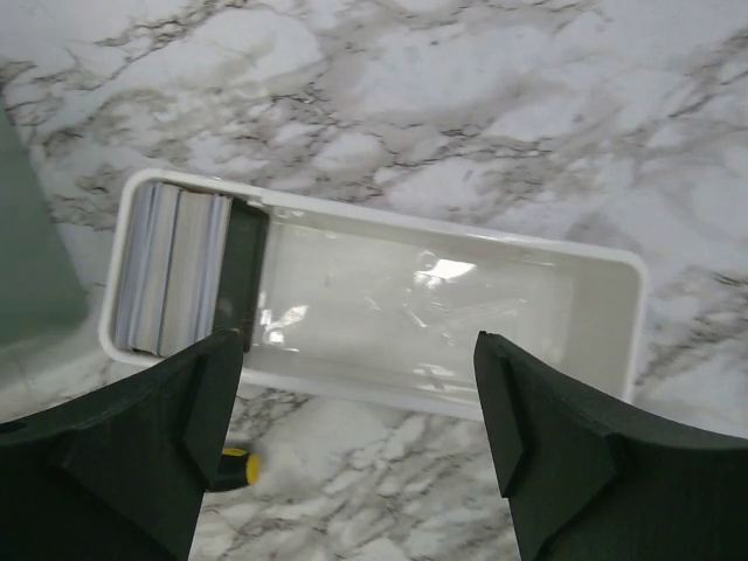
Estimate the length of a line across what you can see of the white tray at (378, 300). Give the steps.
Actual span ≈ 9.5 cm
Edge pixels: (359, 399), (390, 213)
Span in pixels = √((390 - 359)² + (399 - 213)²) = 189 px
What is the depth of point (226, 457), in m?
0.267
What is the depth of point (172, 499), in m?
0.099
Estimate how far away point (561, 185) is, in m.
0.293
